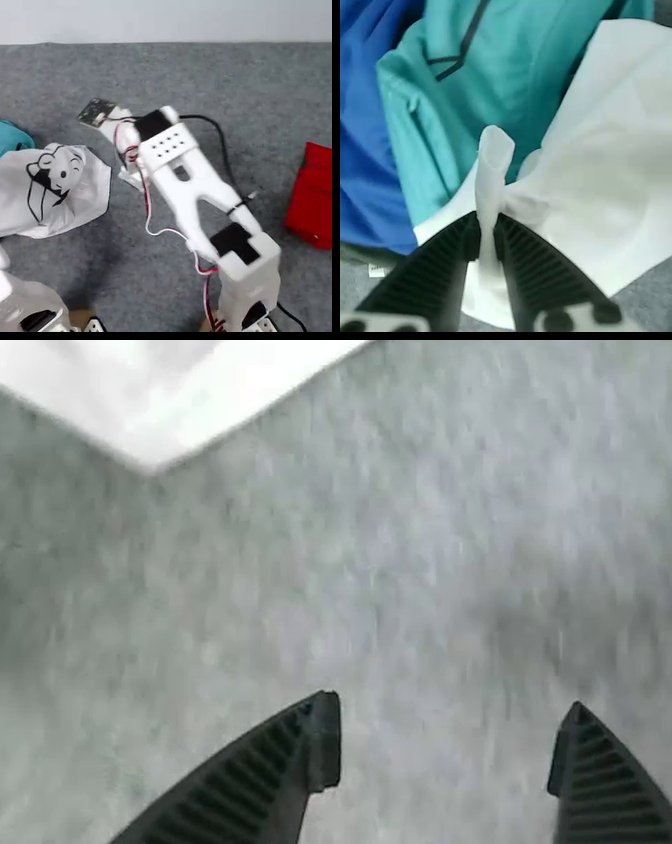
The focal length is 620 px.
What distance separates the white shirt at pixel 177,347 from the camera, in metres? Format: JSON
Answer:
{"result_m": 0.172}
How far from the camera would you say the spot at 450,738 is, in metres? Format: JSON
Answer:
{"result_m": 0.202}
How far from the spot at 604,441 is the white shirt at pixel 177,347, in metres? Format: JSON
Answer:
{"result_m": 0.121}
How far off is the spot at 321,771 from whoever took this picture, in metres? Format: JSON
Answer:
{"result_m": 0.119}
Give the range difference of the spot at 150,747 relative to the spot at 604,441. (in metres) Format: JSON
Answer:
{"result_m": 0.028}
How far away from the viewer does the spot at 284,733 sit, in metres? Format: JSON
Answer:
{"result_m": 0.117}
